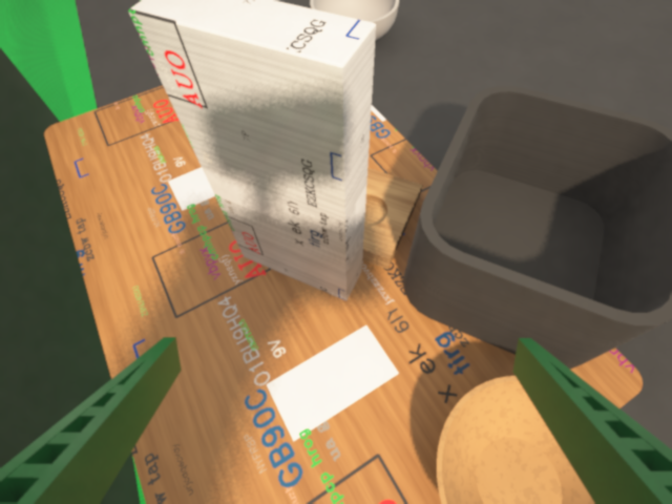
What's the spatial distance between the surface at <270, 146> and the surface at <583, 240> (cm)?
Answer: 27.4 cm.
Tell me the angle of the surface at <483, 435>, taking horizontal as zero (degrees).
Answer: 46 deg.
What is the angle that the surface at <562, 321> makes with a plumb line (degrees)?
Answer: 0 deg.
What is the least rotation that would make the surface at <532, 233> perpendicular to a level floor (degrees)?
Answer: 90 deg.
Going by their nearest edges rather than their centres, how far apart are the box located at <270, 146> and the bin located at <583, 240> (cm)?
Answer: 3.4 cm.
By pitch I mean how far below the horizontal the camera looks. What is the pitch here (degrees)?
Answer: 59 deg.
